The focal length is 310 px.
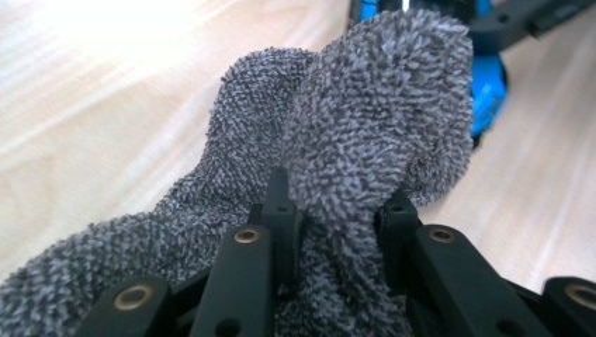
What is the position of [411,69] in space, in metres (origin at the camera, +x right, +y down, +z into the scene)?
(0.028, -0.025, 0.076)

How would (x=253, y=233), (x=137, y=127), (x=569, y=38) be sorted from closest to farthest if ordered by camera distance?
(x=253, y=233) → (x=137, y=127) → (x=569, y=38)

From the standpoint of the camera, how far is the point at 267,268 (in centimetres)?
6.0

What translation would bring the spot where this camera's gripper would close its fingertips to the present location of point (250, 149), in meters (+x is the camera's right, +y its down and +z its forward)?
(-0.025, -0.014, -0.015)

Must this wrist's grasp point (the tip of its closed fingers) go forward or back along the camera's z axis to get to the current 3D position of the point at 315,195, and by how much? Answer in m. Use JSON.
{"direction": "back", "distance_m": 0.037}

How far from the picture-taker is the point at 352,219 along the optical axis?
7.3cm

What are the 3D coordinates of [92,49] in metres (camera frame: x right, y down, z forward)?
(-0.093, -0.054, 0.136)

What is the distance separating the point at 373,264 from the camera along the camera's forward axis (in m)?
0.073

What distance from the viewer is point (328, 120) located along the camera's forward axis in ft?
0.260

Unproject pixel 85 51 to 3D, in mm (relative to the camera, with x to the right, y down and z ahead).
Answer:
(-96, -53, 136)

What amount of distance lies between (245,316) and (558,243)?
0.142 meters

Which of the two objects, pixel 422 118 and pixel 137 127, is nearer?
pixel 422 118

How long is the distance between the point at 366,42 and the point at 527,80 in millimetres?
133

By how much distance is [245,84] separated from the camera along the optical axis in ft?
0.325

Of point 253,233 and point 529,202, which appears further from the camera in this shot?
point 529,202

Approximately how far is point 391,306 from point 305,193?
3.4 centimetres

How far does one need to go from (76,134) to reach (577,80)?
9.68 inches

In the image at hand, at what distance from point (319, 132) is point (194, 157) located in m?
0.064

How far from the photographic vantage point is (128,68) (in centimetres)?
13.5

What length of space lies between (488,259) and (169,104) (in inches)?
5.78

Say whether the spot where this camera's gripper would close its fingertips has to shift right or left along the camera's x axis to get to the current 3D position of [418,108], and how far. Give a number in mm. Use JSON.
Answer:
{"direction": "right", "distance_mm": 21}

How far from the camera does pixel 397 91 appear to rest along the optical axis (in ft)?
0.252

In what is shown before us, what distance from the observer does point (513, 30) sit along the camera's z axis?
0.353 feet

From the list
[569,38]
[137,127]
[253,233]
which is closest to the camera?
[253,233]

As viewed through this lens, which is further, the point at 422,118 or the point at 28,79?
the point at 28,79

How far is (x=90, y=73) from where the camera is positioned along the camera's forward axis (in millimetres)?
132

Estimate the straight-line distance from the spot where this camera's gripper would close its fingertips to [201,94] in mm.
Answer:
69
